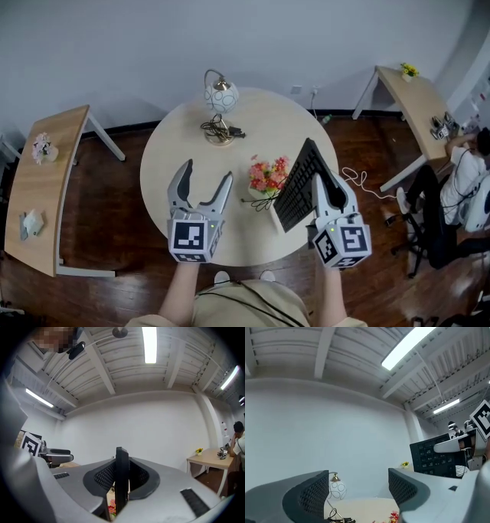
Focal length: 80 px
Pixel <391, 402> or pixel <358, 359>: which one is nearer the camera? -> pixel <358, 359>
Estimate depth: pixel <347, 498>. Answer in metres. Number only. -> 0.89
What's the z-distance of pixel <346, 398> from the camera (metres)? Number only. -> 1.60
Give me the range from the camera to pixel <345, 479>. Answer in metres. Number only. -> 1.01
